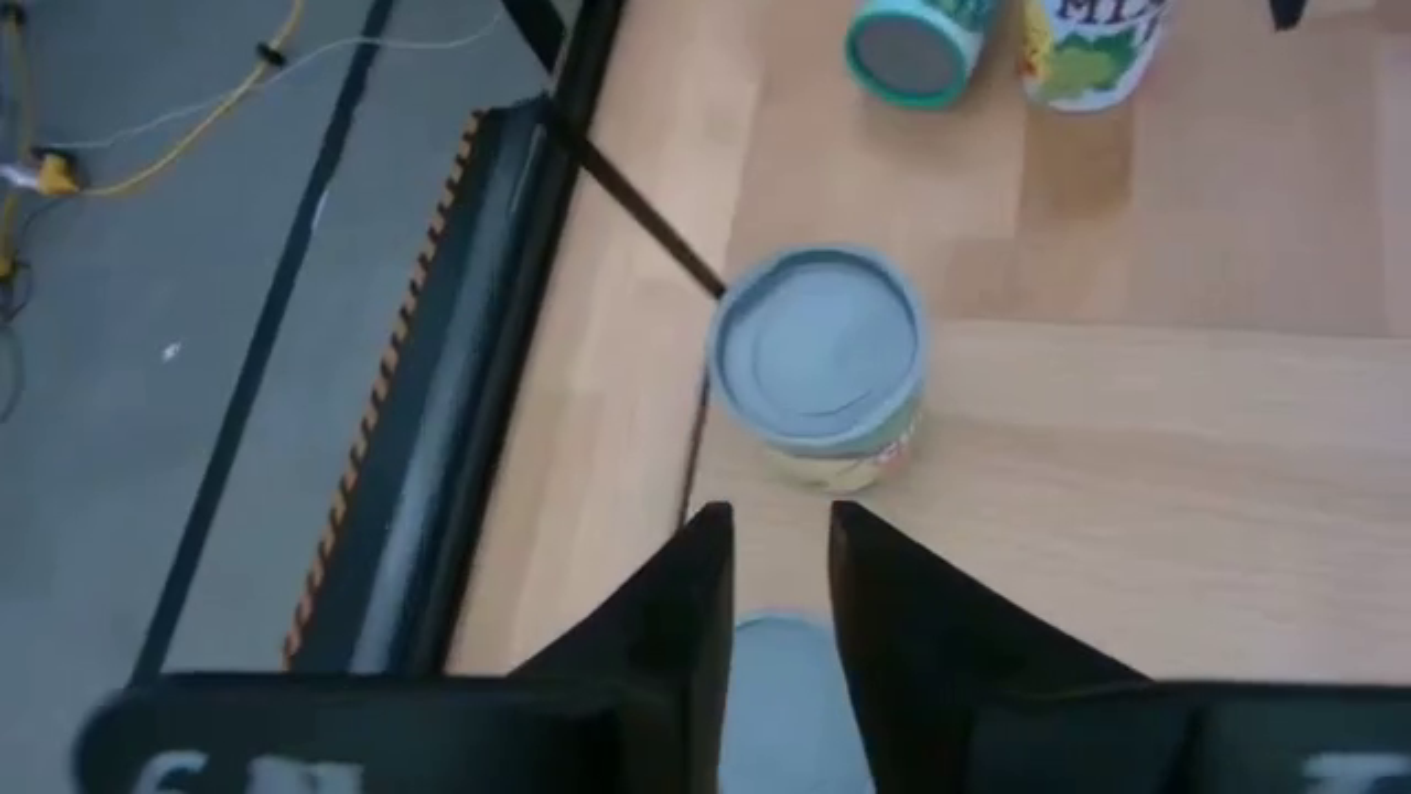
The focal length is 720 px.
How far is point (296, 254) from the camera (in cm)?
159.1
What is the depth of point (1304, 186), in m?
0.300
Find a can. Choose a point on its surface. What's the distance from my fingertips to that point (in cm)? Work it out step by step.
Where the fingertips would meet: pixel (778, 530), depth ≈ 11.0 cm
Can: pixel (821, 338), depth ≈ 20.9 cm
Forward = object depth − fingertip depth = 20.9 − 11.0 = 9.9 cm
Right of the fingertips ≈ 2.2 cm
Down from the fingertips ≈ -3.9 cm
Straight-line distance = √(forward² + right² + down²) = √(9.9² + 2.2² + (-3.9)²) = 10.9 cm
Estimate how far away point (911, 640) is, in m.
0.072
